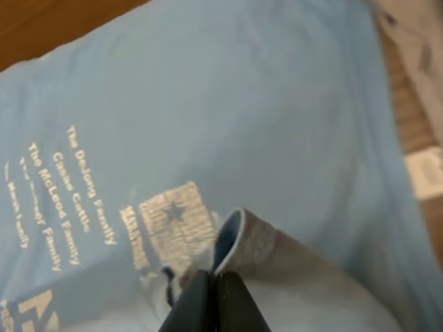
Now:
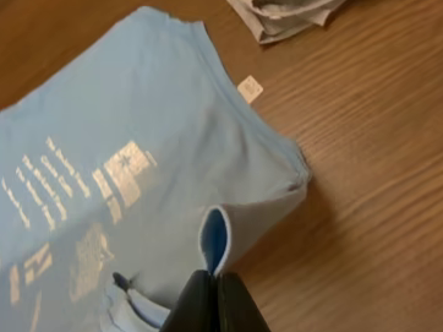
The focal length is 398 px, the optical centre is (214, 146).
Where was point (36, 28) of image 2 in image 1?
[63, 6]
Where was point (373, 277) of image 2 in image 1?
out of view
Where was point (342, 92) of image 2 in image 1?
out of view
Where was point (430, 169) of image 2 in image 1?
out of view
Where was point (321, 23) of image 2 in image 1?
out of view
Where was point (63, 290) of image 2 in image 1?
out of view
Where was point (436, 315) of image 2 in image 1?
out of view
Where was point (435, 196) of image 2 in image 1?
out of view
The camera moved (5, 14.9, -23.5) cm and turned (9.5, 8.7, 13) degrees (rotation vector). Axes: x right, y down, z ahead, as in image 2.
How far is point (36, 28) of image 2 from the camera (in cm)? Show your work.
Same point in image 1: (63, 6)
Lens distortion: small
Without the rotation = (63, 6) rotated by (-9.5, -8.7, -13) degrees = (-25, 114)
Parallax in y = 114 - 28 = 86 px
Pixels from centre = 114 - 146 = -32 px
Depth = (focal length * move down - pixels from centre * move ahead) / parallax = (398 * 14.9 - (-32) * (-23.5)) / 86 = (5930.2 - 752) / 86 = 5178.2 / 86 = 60.2 cm
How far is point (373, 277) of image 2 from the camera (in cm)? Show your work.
Same point in image 1: out of view, so can't triangulate
Depth: about 37.9 cm
